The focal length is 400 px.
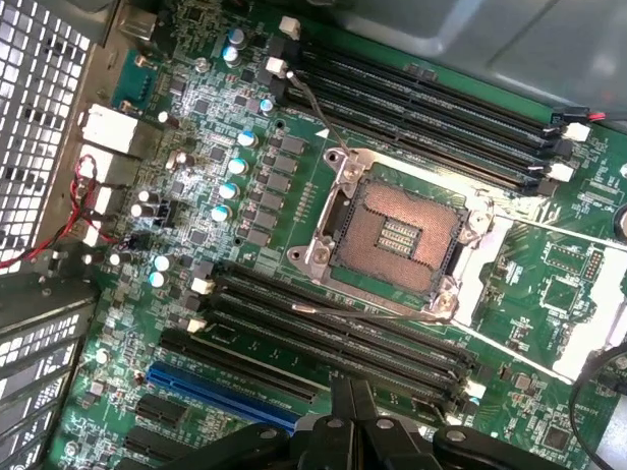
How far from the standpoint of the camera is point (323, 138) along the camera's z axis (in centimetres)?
21.4

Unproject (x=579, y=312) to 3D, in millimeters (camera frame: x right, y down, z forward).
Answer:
(143, 42, 212)

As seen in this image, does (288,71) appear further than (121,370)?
No

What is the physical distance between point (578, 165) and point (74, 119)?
251 mm

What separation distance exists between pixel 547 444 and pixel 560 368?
0.262ft

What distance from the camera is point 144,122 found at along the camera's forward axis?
0.195 metres

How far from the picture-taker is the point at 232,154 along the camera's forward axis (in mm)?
217

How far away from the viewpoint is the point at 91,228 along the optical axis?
8.15 inches

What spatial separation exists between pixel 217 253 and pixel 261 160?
56 mm

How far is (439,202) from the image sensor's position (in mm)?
211

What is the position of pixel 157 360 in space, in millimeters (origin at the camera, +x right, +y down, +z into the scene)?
(-89, 71, 226)

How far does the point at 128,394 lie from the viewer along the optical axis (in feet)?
0.749

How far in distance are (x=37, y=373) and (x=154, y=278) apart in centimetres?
7.1

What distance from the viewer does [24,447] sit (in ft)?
0.688

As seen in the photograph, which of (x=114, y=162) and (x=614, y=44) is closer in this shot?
(x=614, y=44)

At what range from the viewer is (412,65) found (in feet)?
0.681

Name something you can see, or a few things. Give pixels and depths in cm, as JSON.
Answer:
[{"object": "bare CPU socket", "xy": [398, 239], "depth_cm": 21.4}]
